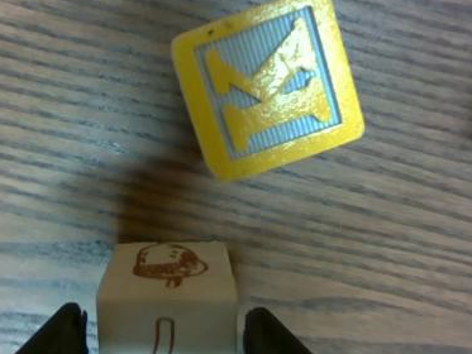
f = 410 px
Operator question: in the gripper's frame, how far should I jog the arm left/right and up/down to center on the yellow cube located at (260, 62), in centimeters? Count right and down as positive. (1.6, -5.9)
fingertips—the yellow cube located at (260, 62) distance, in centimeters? 6.1
